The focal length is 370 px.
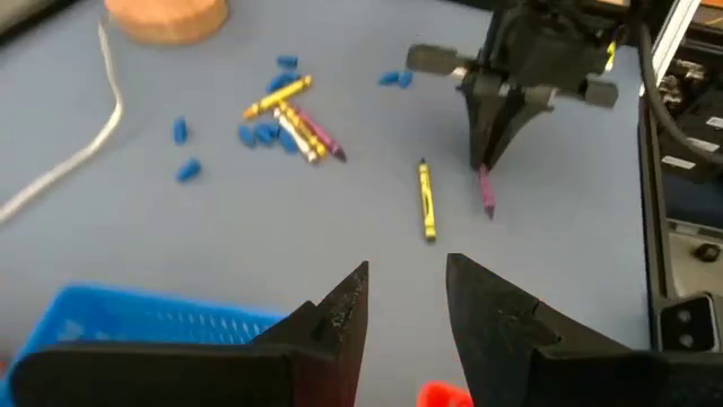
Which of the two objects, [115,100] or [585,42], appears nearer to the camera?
[585,42]

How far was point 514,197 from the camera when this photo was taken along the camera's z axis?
1.152 feet

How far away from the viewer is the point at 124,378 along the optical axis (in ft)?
0.115

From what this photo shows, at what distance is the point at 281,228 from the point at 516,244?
0.206 meters

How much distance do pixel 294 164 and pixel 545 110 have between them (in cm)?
23.2

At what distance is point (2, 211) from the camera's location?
0.991 ft

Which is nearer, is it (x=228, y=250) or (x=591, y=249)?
(x=228, y=250)

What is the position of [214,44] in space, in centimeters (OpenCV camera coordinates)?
(-18.7, -20.2, 45.0)

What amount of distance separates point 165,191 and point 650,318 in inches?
16.76

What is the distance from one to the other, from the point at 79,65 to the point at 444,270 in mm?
461

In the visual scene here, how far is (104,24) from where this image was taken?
45.8cm

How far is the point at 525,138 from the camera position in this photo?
39.6cm

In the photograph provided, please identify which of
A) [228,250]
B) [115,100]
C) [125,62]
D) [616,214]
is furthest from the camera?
[125,62]

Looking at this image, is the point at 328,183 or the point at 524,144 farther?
the point at 524,144

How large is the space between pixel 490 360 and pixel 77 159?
0.402 metres

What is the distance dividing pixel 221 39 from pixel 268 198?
0.843 feet

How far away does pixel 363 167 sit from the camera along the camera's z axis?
358 mm

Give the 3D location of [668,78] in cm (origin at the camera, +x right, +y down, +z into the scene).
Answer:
(43.5, -18.4, 51.9)

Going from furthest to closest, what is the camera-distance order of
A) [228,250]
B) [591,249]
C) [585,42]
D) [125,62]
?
[125,62]
[591,249]
[228,250]
[585,42]

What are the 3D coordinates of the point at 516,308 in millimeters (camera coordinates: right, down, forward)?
(30, 20, 71)

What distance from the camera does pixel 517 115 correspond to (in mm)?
320

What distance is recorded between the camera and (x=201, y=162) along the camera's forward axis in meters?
0.349

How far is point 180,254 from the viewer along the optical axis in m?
0.295
